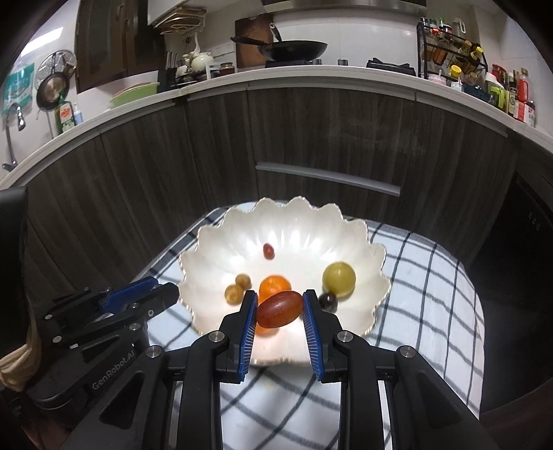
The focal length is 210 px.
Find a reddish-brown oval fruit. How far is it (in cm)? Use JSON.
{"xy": [283, 306], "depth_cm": 11.0}
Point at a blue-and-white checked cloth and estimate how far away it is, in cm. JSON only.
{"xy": [431, 310], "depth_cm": 24.8}
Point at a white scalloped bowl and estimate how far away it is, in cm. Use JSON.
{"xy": [308, 236], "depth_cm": 37.0}
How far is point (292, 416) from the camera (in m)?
0.173
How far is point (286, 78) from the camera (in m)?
0.565
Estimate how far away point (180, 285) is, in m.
0.242
